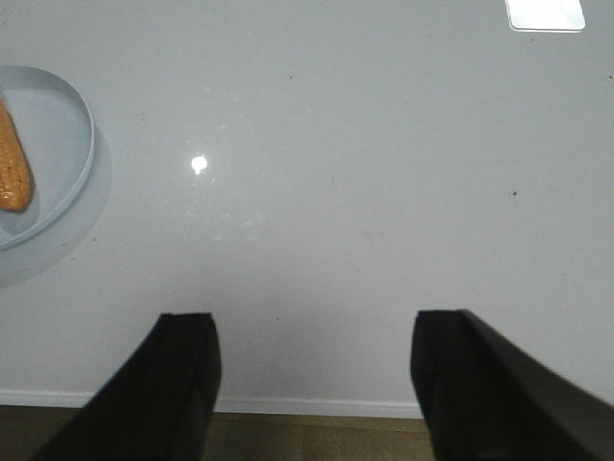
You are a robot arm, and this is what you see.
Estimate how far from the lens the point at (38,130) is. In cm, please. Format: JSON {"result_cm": 42.7}
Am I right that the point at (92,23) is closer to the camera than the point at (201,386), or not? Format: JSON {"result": false}
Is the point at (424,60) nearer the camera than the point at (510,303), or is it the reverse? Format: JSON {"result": "point at (510,303)"}
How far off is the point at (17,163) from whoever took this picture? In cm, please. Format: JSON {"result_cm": 38.5}
